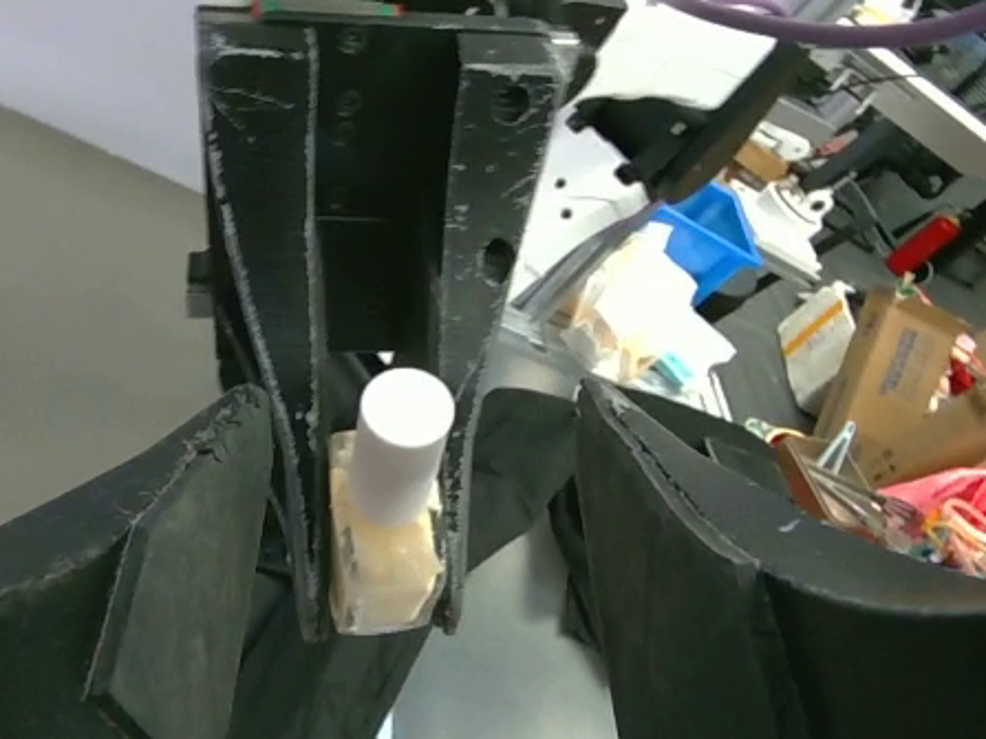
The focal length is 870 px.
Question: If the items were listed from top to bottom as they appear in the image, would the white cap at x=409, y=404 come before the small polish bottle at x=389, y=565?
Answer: Yes.

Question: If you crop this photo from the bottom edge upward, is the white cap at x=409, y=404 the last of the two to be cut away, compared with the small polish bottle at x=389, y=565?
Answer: Yes.

